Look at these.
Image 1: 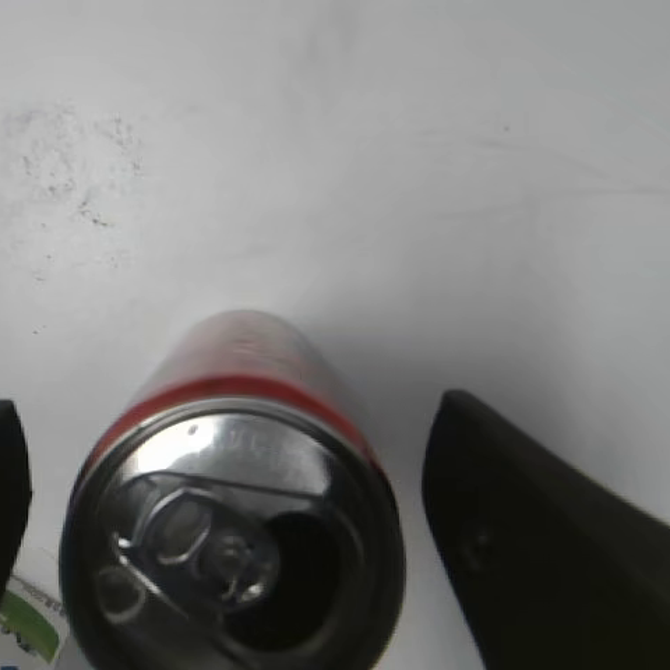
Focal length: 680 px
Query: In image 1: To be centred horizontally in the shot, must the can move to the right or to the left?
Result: right
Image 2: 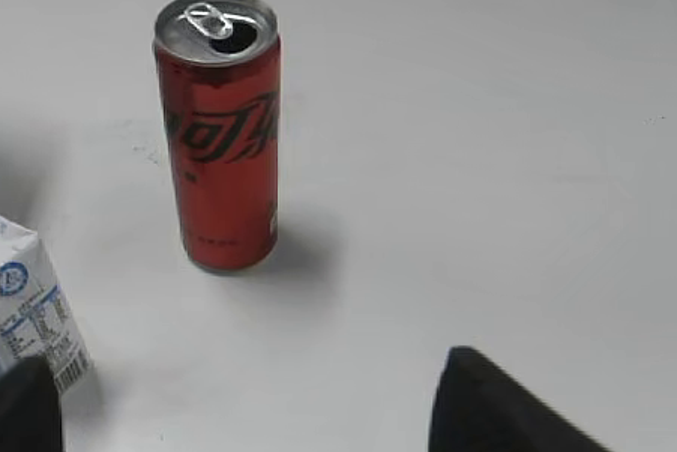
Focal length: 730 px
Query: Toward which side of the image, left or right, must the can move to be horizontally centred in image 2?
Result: right
